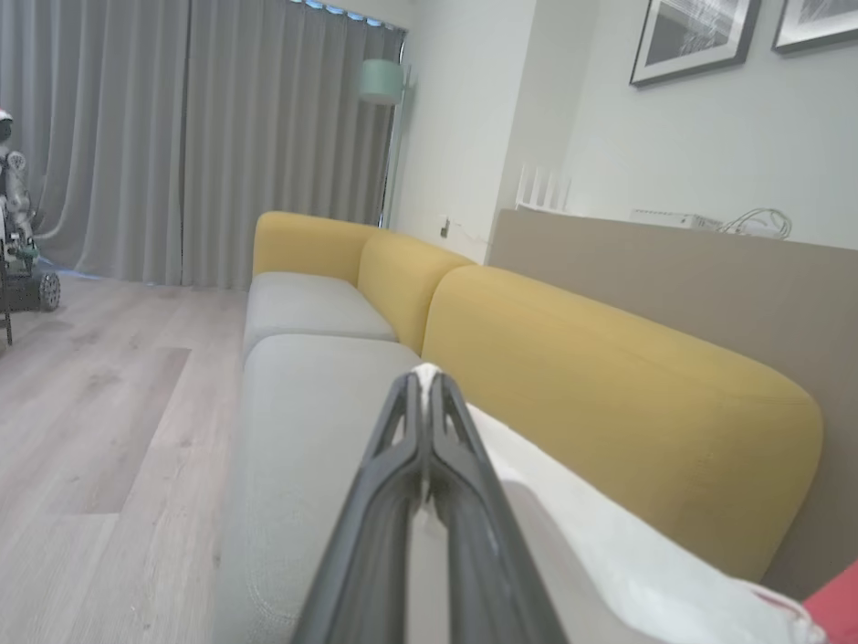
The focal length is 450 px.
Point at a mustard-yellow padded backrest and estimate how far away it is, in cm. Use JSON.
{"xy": [665, 417], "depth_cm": 65.9}
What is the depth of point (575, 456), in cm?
81.3
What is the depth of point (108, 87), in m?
2.68
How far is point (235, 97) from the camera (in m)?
2.92
